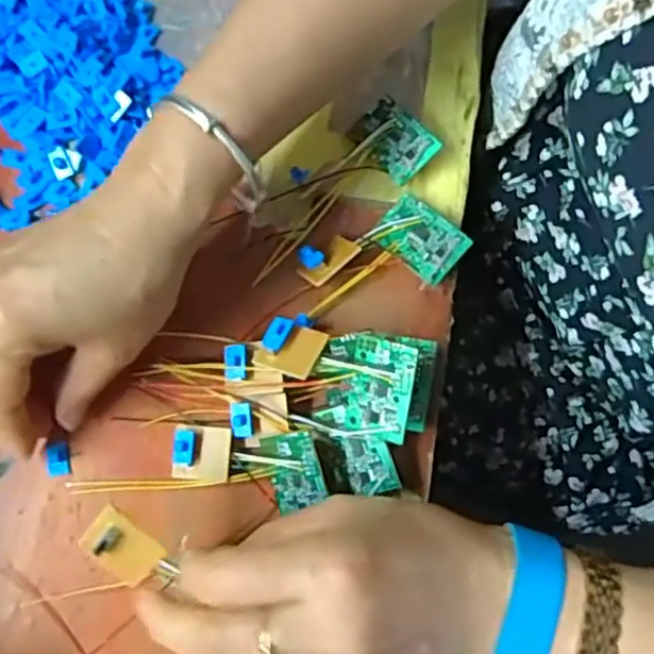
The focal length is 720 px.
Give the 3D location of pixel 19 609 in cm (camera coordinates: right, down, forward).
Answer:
(-13.9, 12.8, 32.2)

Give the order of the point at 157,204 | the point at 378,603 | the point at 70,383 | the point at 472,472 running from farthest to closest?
the point at 472,472, the point at 70,383, the point at 157,204, the point at 378,603

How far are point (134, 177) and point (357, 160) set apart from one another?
12.7cm

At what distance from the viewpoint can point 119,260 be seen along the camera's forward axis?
0.272 m

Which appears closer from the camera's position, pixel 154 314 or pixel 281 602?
pixel 281 602

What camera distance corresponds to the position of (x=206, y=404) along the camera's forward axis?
344mm

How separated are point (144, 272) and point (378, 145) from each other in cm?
15.3

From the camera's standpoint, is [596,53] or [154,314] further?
[154,314]

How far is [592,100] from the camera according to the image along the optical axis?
25.7cm

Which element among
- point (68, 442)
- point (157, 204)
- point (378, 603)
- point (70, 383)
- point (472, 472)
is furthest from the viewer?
point (472, 472)

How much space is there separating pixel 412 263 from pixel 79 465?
0.188 metres

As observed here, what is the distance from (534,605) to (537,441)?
7.18 inches

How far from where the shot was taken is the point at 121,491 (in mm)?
334

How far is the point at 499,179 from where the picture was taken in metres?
0.408

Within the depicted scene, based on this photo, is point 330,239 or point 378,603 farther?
point 330,239

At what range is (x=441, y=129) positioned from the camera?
38.6cm

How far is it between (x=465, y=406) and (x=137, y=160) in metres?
0.250

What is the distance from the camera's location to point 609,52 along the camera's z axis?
0.245 m

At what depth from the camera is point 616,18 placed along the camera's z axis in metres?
0.235

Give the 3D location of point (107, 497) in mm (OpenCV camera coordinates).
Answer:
(-103, 80, 334)

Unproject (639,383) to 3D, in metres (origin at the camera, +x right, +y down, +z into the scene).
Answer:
(0.161, 0.029, 0.372)

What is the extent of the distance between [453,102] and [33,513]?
300mm

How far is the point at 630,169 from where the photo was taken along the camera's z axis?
9.84 inches
